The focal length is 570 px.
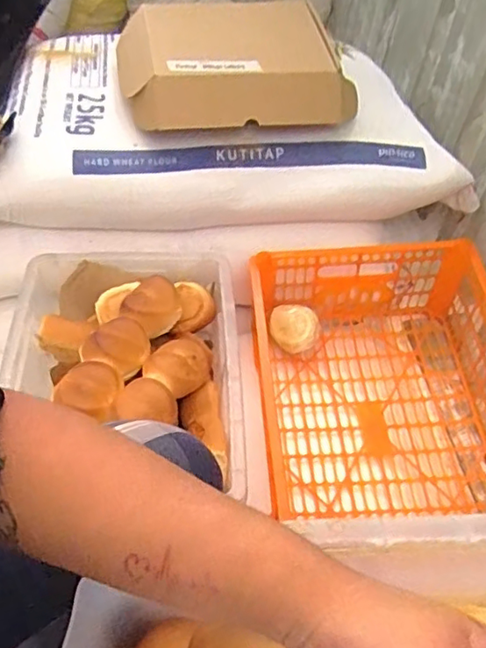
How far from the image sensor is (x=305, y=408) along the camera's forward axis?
32.56 inches

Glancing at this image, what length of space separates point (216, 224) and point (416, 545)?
0.639 metres

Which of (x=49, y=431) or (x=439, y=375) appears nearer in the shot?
(x=49, y=431)

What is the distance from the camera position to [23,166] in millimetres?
796

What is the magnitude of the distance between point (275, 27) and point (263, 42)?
28 millimetres

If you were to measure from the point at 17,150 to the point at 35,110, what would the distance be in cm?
8.6

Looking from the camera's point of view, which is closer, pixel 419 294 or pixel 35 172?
pixel 35 172

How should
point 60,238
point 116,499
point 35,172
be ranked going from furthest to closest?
point 60,238 → point 35,172 → point 116,499

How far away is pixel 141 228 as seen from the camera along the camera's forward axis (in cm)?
87.4

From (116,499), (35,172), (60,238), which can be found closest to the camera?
(116,499)

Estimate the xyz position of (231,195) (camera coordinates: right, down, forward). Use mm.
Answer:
(-19, -185, 852)

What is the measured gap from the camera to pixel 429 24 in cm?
108.5

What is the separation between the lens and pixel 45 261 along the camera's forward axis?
0.817 metres

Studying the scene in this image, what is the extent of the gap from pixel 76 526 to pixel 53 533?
14 mm

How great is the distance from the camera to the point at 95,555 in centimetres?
25.8

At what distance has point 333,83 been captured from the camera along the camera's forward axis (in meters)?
0.861

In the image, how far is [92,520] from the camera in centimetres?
25.7

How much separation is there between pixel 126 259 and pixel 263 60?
0.426 meters

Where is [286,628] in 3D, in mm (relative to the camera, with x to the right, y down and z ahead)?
(19, 131, 237)

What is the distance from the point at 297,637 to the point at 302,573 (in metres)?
0.028

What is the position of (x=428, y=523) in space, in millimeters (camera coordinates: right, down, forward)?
(107, 116, 329)

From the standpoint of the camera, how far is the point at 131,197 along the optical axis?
0.827 metres

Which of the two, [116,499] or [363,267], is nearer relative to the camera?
[116,499]
